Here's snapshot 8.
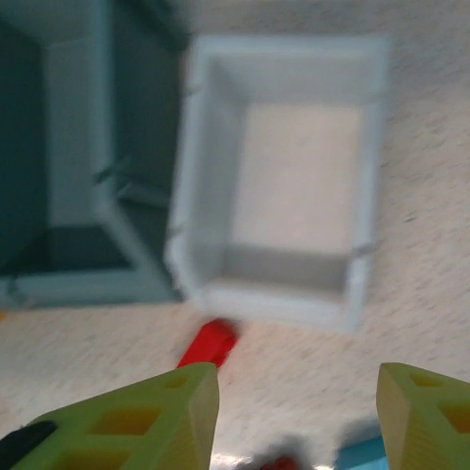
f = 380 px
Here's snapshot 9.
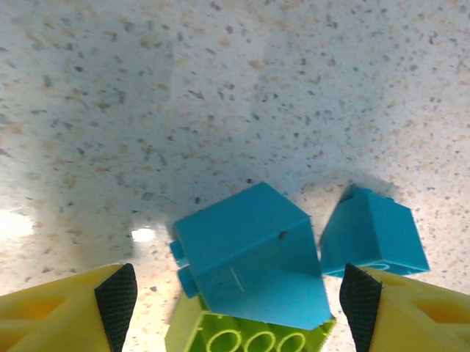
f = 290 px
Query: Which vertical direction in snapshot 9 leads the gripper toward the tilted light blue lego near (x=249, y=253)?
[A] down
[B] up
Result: B
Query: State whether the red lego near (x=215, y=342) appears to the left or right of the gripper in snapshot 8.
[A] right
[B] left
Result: B
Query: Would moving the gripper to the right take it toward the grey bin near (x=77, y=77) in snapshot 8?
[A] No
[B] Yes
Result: A
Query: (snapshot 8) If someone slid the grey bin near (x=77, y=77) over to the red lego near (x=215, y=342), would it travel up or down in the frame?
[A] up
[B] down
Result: B
